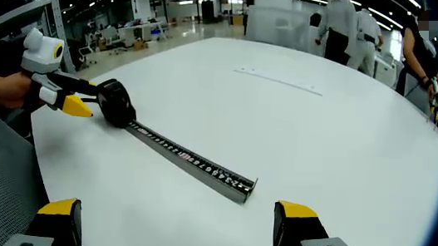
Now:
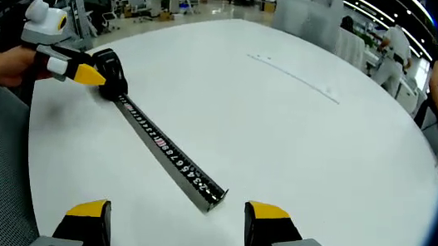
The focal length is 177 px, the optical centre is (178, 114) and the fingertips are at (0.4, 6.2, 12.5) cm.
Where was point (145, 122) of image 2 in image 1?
[164, 142]
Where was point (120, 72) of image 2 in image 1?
[128, 101]
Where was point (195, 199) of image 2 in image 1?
[231, 195]
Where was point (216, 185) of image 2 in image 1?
[245, 179]
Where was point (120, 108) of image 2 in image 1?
[133, 133]
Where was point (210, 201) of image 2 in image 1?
[246, 192]
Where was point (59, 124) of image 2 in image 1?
[70, 152]
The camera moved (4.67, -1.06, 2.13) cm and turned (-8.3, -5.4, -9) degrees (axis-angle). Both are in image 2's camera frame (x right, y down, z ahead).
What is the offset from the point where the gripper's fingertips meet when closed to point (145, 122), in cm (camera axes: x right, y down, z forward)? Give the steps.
Same point in image 1: (164, 142)
Lens distortion: small
With the camera's turn undone = (164, 142) rotated by (8.3, 5.4, 9) degrees = (179, 115)
Parallax in x = 179 - 145 = 34 px
Pixels from centre = 179 - 178 = 1 px
Depth = (focal length × move right - pixels from centre × move ahead) / parallax = (177 × 4.67 - 1 × 2.13) / 34 = (826.59 - 2.13) / 34 = 824.46 / 34 = 24.2 cm
Right of the camera ≈ -4.7 cm
Down from the camera ≈ 1.1 cm
From the fingertips = (right, down, depth) - fingertips = (-4.7, 1.1, 24.2) - (0.4, 6.2, 12.5) = (-5.1, -5.1, 11.7) cm
Between the fingers? no
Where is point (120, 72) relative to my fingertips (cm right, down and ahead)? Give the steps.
Same point in image 1: (128, 101)
Lens distortion: small
With the camera's turn undone = (128, 101) rotated by (8.3, 5.4, 9) degrees = (149, 69)
Parallax in x = 149 - 120 = 29 px
Pixels from centre = 149 - 178 = -29 px
Depth = (focal length × move right - pixels from centre × move ahead) / parallax = (177 × 4.67 - (-29) × 2.13) / 29 = (826.59 - (-61.77)) / 29 = 888.36 / 29 = 30.6 cm
Right of the camera ≈ -10.7 cm
Down from the camera ≈ -7.8 cm
From the fingertips = (right, down, depth) - fingertips = (-10.7, -7.8, 30.6) - (0.4, 6.2, 12.5) = (-11.1, -14.0, 18.1) cm
Between the fingers? no
